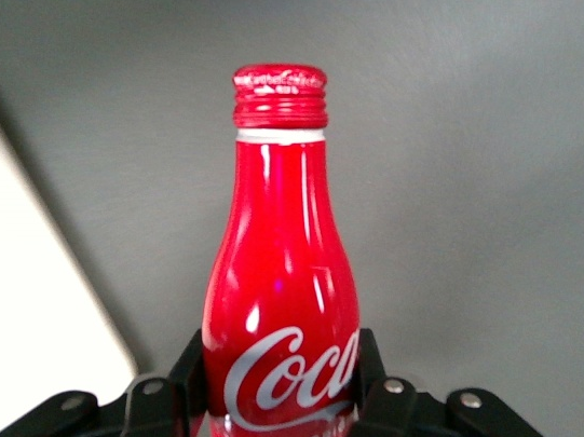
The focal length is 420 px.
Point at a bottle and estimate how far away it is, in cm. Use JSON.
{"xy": [280, 324], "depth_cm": 11.0}
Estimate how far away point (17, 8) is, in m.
0.275
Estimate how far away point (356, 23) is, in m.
0.272
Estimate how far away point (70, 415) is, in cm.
9.6
